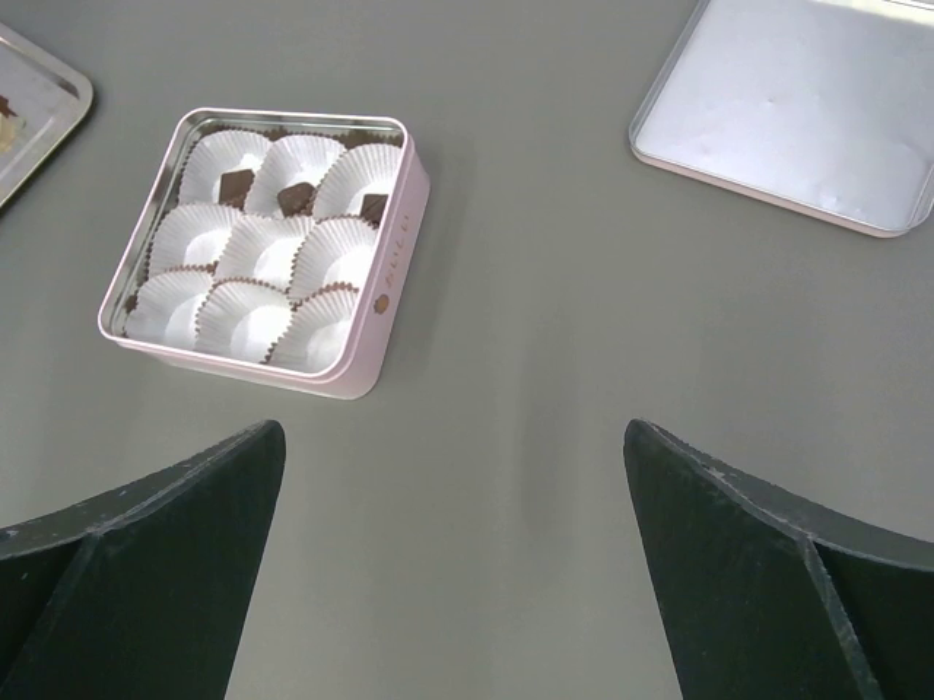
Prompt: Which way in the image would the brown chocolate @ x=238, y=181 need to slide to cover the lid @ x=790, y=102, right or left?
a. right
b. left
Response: a.

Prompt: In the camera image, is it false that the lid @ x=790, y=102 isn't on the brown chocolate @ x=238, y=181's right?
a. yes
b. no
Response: a.

